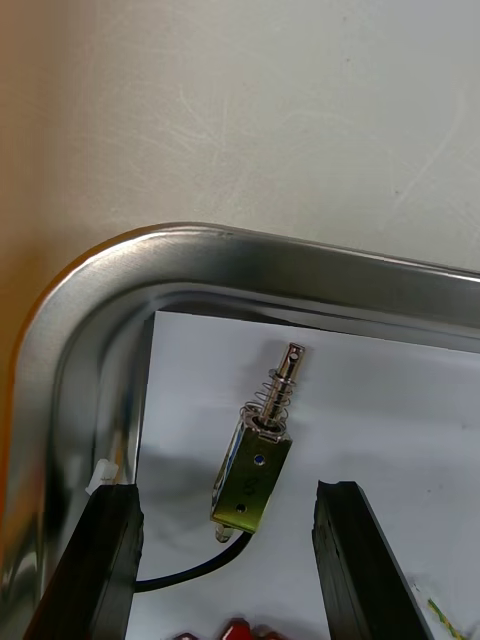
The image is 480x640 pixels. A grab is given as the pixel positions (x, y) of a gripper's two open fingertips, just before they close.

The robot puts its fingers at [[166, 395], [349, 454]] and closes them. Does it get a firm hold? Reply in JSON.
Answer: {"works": true}

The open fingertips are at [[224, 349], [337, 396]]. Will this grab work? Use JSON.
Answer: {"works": false, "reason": "slips"}

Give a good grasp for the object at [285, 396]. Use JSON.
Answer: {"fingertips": [[200, 410], [315, 447]]}

